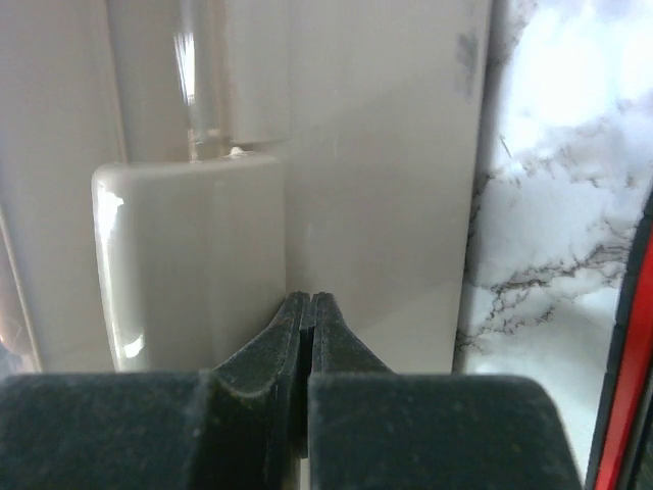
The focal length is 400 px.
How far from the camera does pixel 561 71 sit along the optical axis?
0.456 feet

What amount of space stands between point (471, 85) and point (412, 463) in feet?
0.554

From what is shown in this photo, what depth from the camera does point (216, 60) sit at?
0.119 m

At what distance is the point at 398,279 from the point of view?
175mm

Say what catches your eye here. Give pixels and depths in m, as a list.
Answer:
- latch (188,254): 0.106 m

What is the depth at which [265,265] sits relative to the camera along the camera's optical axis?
12.6cm

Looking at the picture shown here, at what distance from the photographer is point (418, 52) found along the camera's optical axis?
15.2 cm

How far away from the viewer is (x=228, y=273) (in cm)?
11.5

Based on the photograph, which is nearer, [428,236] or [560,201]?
[560,201]

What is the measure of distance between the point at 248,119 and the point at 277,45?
25mm

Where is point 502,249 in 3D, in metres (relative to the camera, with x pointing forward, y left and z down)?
(0.176, -0.076, 0.001)

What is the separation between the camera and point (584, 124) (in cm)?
13.3

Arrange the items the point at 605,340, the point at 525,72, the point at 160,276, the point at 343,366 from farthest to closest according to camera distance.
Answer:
the point at 525,72, the point at 605,340, the point at 160,276, the point at 343,366

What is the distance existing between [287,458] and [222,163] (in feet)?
0.256

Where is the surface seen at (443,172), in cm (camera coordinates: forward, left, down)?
(17.1, -4.9, -3.2)

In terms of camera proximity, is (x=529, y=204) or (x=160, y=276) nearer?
(x=160, y=276)

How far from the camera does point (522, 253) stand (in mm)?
165

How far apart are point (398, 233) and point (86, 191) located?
0.374 ft
